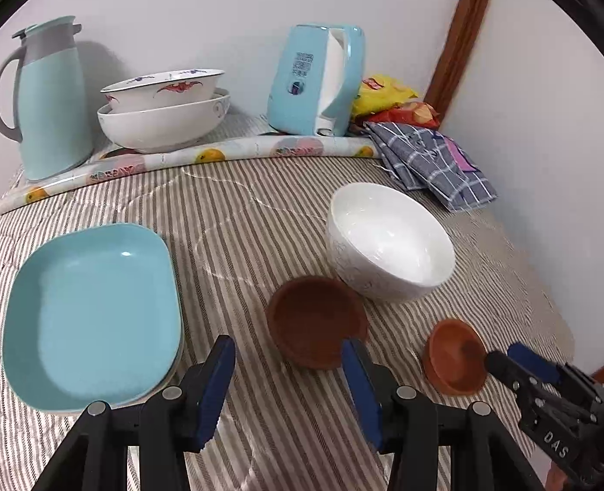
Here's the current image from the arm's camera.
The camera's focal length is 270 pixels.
Comparing the spot at pixel column 205, row 349 and the spot at pixel column 511, row 205, the more distant object is the spot at pixel column 511, row 205.
The spot at pixel column 394, row 259 and the spot at pixel column 294, row 85 are 12 in apart.
Along the camera's viewing axis, the spot at pixel column 294, row 85 is 14 in out.
Behind the spot at pixel column 127, row 409, at a greater camera distance, sits the spot at pixel column 318, row 430, by 3 in.
The spot at pixel column 206, row 84 is at a depth of 11 in.
From where the picture was taken, the spot at pixel column 394, row 259 is about 10 in away.
